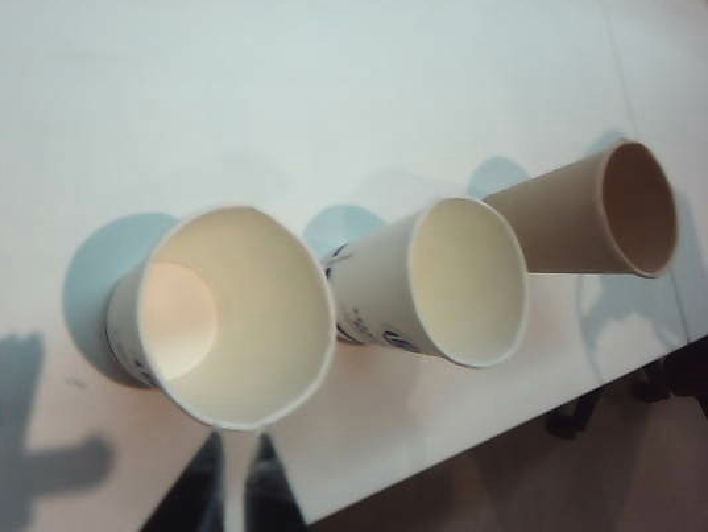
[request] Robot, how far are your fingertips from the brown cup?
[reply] Around 0.265 m, I'd say.
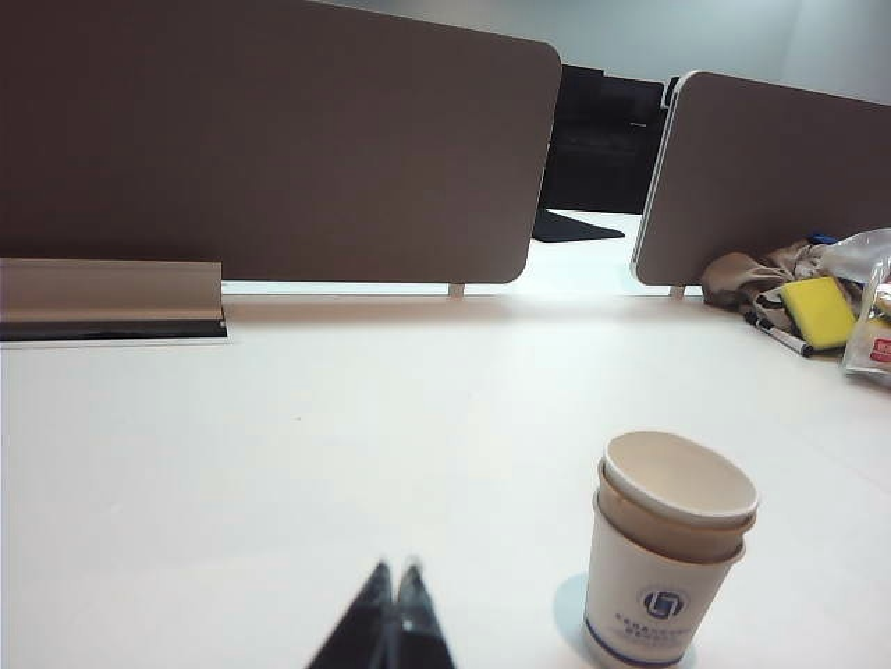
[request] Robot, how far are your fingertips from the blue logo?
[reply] Around 0.252 m, I'd say.
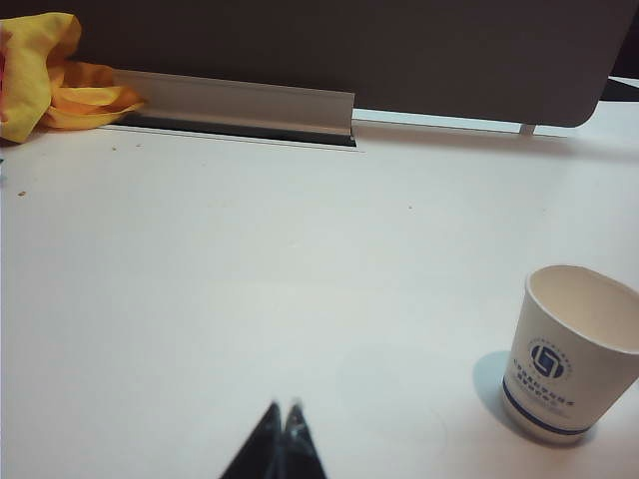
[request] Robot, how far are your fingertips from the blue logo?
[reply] Around 0.195 m, I'd say.
